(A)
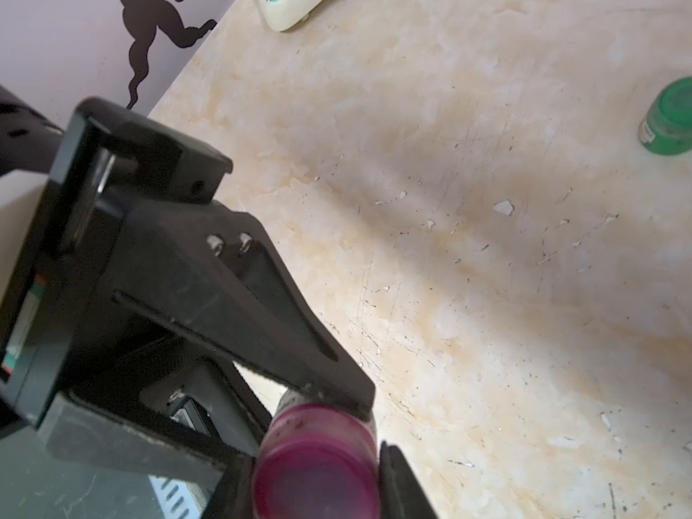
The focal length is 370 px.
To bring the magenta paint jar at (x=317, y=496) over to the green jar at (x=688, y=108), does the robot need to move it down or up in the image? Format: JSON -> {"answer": "up"}
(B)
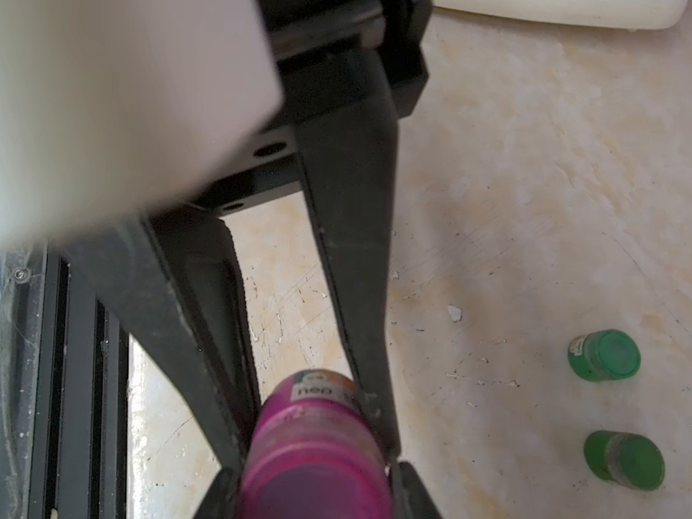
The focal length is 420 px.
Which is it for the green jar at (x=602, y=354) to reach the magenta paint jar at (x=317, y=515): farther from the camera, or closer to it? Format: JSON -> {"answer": "closer"}
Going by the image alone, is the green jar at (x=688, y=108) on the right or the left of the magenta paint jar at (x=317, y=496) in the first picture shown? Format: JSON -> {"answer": "right"}
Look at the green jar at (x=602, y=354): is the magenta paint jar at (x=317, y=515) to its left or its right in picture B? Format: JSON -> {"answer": "left"}
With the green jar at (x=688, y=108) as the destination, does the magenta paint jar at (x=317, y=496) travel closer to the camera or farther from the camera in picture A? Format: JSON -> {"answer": "farther"}
